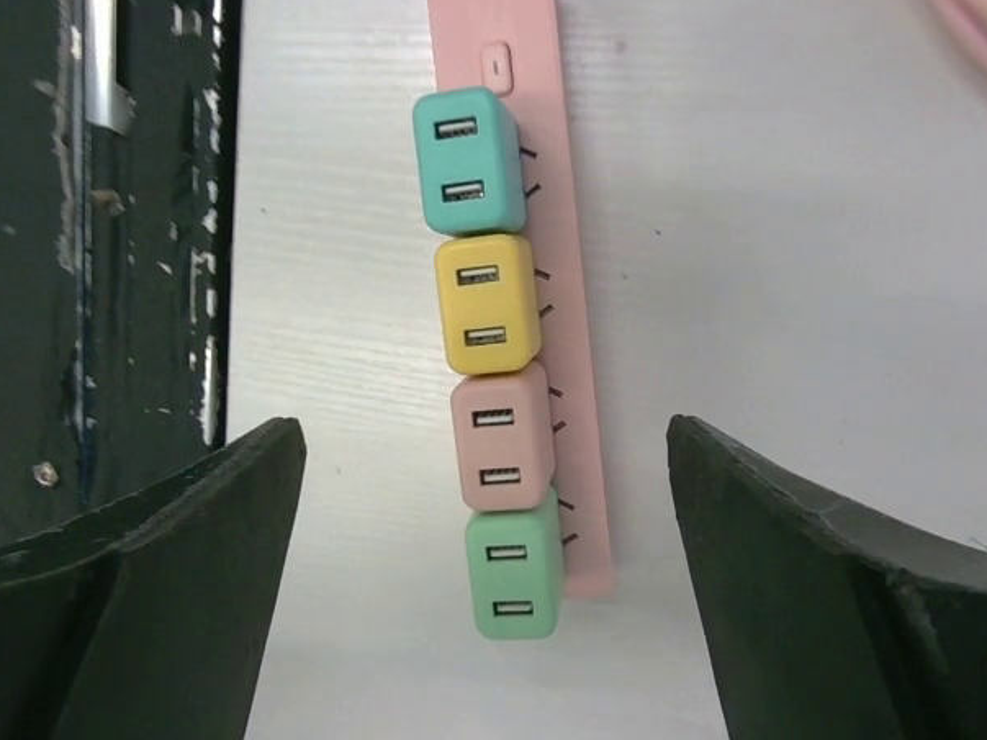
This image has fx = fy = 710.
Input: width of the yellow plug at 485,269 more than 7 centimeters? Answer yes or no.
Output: no
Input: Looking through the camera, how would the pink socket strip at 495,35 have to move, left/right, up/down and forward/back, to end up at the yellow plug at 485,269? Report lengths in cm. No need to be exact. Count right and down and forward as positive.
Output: +0, +8, -4
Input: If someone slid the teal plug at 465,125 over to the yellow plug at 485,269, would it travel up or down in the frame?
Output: down
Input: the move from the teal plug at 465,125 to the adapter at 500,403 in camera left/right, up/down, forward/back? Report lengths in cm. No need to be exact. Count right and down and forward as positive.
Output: +1, +8, +1
